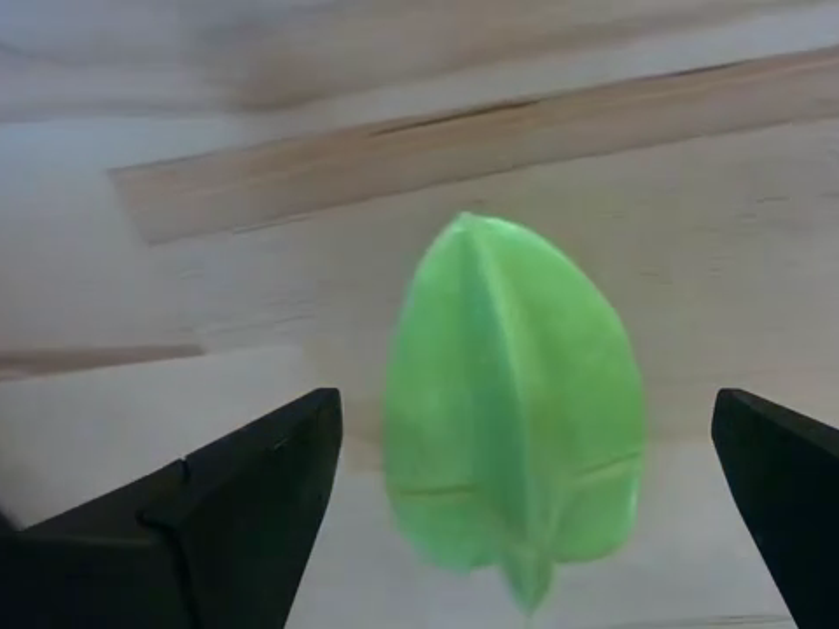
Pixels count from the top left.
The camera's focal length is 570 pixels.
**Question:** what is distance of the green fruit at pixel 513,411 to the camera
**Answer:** 96 mm

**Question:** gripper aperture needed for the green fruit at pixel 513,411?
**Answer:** 48 mm

